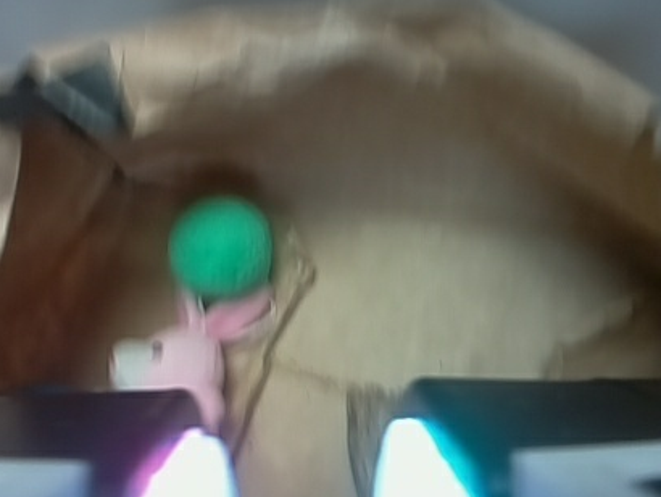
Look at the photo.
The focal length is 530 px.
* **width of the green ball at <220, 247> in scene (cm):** 3.7
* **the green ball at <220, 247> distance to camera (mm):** 189
